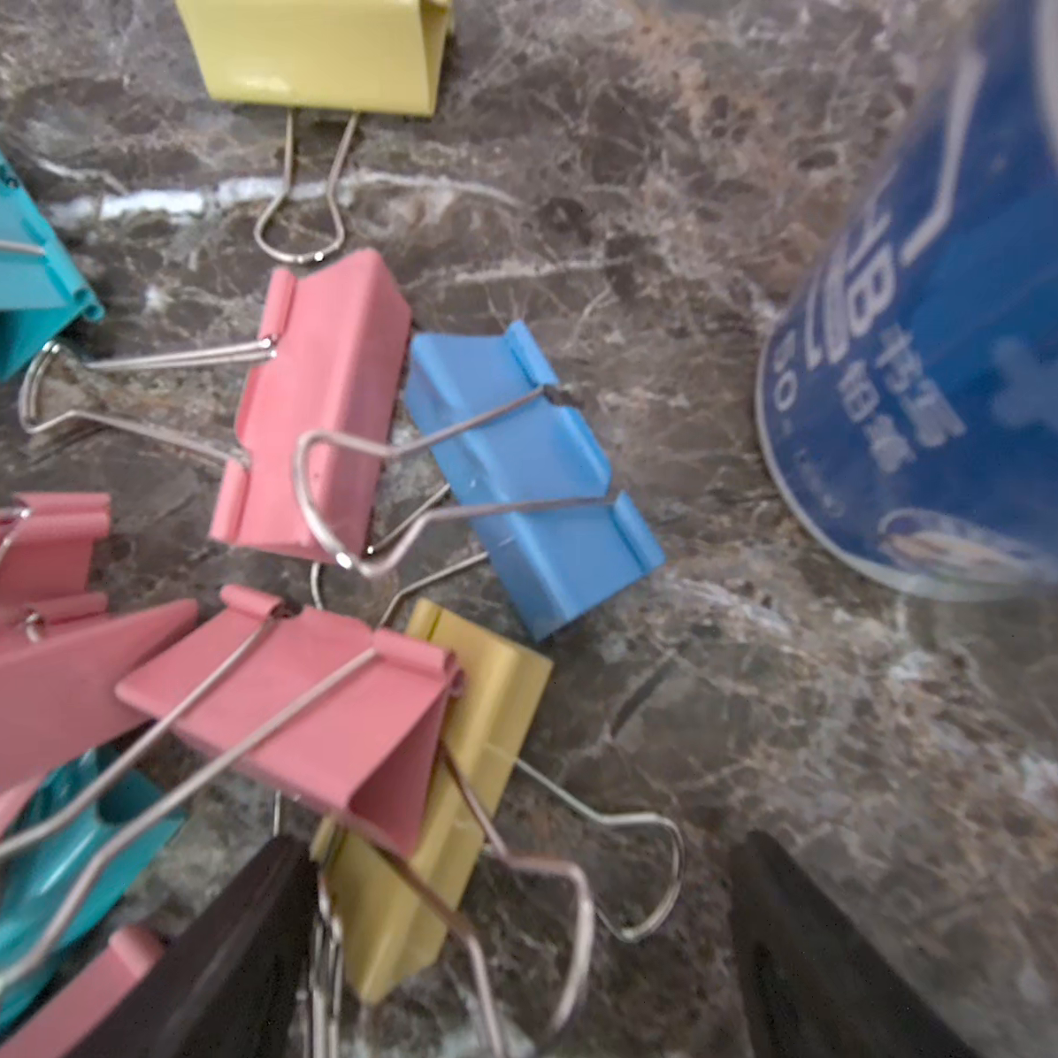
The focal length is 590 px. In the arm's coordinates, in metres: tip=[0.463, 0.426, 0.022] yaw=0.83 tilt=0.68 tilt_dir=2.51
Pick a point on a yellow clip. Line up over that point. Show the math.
Yellow clip: pixel (442, 790)
Going straight down, the gripper lands at: (520, 852)
Offset right in the picture: about -0.011 m
Offset up in the picture: about 0.013 m
Picture right, in the arm's axes = (cos(yaw), sin(yaw)) = (cos(0.83), sin(0.83)) = (0.675, 0.738)
Picture up, in the arm's axes = (-sin(yaw), cos(yaw)) = (-0.738, 0.675)
Move = offset right * picture right + offset up * picture up = -0.011 * (0.675, 0.738) + 0.013 * (-0.738, 0.675) = (-0.017, 0.001) m
Goal = tip + move = (0.463, 0.426) + (-0.017, 0.001) = (0.446, 0.427) m
Length of the move = sqrt((-0.017)^2 + 0.001^2) = 0.017 m
Lined up already (within 0.02 m)? 0.017 < 0.02, so yes
